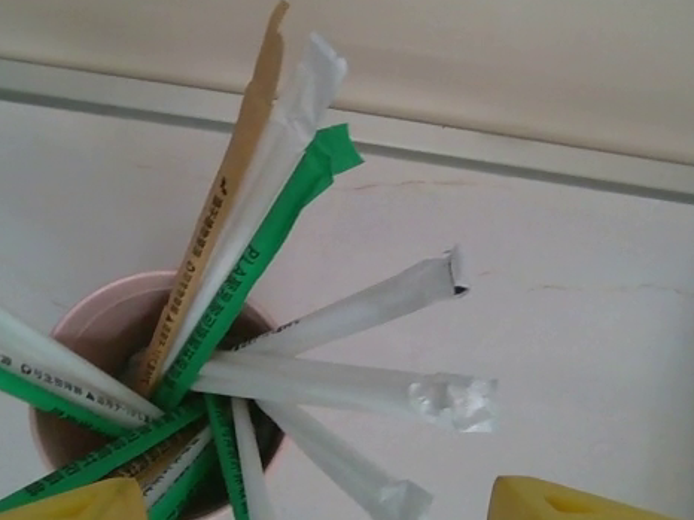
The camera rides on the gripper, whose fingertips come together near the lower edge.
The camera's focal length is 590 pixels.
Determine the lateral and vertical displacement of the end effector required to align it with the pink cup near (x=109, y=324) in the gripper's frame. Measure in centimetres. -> 8.4 centimetres to the left, 4.4 centimetres down.
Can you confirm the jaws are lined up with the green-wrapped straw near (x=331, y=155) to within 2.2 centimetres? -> Nope.
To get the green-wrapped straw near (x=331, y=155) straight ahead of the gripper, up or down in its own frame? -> Up.
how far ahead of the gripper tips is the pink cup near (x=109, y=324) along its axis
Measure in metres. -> ~0.140 metres.
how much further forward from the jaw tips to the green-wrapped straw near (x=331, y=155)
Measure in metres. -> ~0.077 metres.
